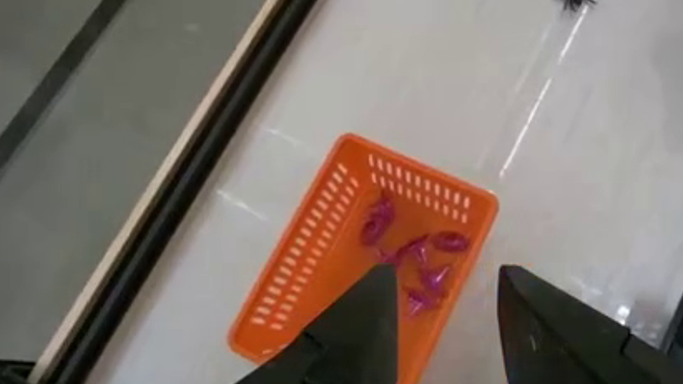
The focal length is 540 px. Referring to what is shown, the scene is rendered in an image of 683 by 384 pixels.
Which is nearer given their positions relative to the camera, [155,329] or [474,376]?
[474,376]

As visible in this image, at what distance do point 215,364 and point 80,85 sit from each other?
4.750 feet

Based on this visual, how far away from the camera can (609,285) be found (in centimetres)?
34.1

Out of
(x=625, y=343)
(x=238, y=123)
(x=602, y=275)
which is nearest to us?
(x=625, y=343)

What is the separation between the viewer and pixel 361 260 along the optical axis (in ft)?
1.255

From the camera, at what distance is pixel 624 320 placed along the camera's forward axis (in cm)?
33.2

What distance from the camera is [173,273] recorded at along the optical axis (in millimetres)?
418

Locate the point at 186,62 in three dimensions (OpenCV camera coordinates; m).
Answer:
(-0.423, -0.359, 1.546)

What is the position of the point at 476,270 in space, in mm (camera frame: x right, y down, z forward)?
(93, 54, 365)

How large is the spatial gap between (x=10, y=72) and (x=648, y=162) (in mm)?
1816

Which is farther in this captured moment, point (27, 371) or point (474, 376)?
point (27, 371)

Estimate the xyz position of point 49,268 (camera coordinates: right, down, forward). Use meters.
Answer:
(-0.736, 0.194, 1.444)

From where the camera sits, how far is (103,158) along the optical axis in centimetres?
151.1

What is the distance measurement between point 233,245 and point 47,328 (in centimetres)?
120.0

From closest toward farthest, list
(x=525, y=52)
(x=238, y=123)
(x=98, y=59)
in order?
(x=525, y=52) < (x=238, y=123) < (x=98, y=59)

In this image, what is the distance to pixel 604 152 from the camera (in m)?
0.368

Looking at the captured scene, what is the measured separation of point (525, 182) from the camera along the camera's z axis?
0.375 m

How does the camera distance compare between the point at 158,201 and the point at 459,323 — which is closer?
the point at 459,323

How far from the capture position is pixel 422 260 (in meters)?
0.370

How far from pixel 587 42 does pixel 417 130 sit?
14.8 cm

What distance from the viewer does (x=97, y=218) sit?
1455 mm

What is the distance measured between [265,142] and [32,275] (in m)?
1.271

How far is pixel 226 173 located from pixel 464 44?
0.700 ft
